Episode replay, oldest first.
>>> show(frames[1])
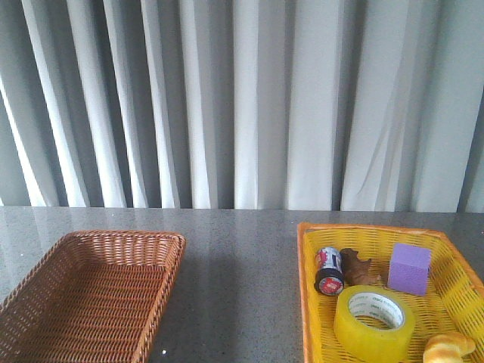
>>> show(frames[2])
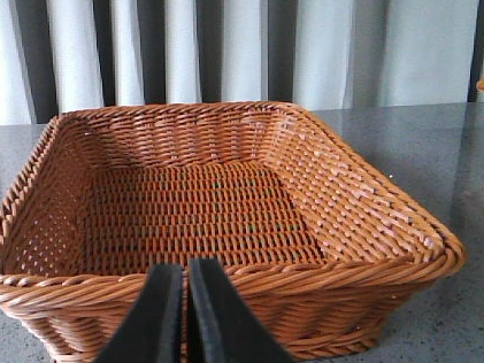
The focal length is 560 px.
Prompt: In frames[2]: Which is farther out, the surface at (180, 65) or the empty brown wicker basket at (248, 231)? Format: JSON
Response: {"estimate": "surface at (180, 65)"}

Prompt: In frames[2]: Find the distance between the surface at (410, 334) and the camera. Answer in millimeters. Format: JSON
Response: {"estimate_mm": 331}

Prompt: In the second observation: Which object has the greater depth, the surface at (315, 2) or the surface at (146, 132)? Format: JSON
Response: {"estimate": "surface at (315, 2)"}

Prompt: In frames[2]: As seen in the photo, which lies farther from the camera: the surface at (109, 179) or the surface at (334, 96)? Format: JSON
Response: {"estimate": "surface at (334, 96)"}

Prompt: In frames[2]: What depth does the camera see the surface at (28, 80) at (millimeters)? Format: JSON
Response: {"estimate_mm": 734}

